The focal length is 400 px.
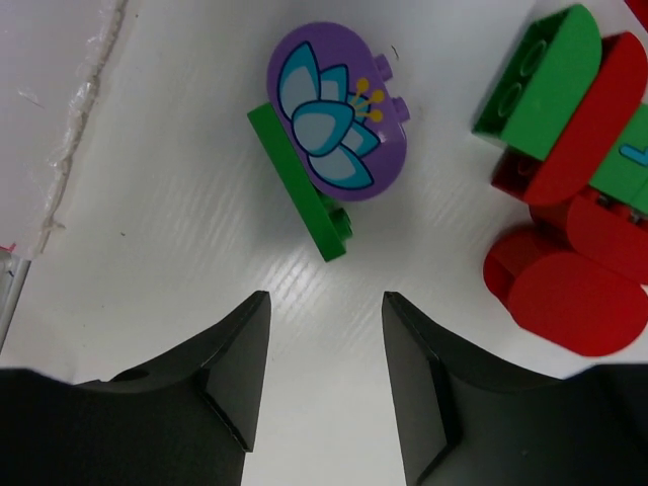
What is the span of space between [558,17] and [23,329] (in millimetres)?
276

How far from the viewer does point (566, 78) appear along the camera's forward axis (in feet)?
0.44

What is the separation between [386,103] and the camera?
0.14 metres

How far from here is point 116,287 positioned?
0.20 metres

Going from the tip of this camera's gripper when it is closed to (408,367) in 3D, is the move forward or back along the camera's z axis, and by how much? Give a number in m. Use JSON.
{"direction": "back", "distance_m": 0.045}

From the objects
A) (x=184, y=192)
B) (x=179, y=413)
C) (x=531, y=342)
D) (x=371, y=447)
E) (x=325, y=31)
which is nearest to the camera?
(x=179, y=413)

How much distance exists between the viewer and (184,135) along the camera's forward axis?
171mm

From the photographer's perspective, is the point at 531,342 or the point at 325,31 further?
the point at 531,342

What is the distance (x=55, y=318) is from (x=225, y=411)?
165 mm

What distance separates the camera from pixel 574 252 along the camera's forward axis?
15.7cm

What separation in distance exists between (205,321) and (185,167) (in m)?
0.08

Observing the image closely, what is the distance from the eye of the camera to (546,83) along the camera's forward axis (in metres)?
0.14

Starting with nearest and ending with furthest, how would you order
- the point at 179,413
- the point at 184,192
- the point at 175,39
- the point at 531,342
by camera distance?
the point at 179,413 < the point at 175,39 < the point at 184,192 < the point at 531,342

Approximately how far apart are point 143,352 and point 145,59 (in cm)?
14.2

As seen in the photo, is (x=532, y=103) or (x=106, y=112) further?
(x=106, y=112)

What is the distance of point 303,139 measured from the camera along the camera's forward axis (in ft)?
0.47

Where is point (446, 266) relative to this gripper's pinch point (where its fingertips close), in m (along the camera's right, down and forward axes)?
(0.057, -0.013, 0.041)

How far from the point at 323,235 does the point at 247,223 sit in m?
0.04

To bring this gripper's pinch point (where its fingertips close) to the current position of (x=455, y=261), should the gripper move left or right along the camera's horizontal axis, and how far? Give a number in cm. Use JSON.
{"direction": "right", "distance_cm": 6.1}

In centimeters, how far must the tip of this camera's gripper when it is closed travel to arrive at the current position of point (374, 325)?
6.0

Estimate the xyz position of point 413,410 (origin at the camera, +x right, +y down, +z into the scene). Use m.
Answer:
(0.021, 0.041, 0.099)

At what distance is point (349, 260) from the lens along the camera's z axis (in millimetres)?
189

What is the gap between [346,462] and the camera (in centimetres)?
23.1

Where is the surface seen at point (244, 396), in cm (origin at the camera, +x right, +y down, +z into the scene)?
(-2.3, 4.0, 10.7)

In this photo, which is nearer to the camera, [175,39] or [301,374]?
[175,39]

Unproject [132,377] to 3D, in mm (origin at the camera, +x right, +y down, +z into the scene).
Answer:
(-38, 25, 75)

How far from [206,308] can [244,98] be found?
10.2 centimetres
